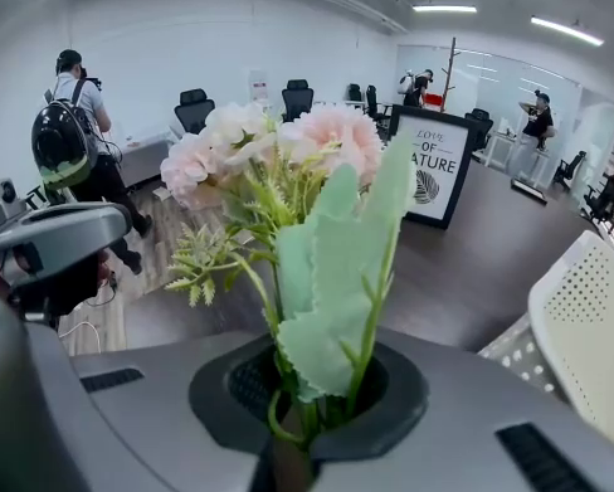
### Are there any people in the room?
Yes, a few people.

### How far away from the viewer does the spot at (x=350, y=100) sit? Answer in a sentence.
Seen from the camera, the spot at (x=350, y=100) lies at a depth of 11.5 feet.

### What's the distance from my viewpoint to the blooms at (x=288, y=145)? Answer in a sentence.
Relative to the camera, the blooms at (x=288, y=145) sit at a depth of 0.3 feet.

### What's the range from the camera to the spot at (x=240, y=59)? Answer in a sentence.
Measured from the camera, the spot at (x=240, y=59) is 6.7 feet away.

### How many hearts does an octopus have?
Three hearts.

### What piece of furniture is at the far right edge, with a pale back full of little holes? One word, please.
Chair

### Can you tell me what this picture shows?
A wide-angle view of an office with pale pink flowers held close to the camera, a framed sign on a dark table, and people and office chairs in the background.

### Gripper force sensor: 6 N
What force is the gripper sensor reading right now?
The gripper force sensor reads 6 N.

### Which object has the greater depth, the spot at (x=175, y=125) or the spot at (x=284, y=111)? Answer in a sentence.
Ranking the spot at (x=175, y=125) and the spot at (x=284, y=111) by depth, the farther comes out as the spot at (x=284, y=111).

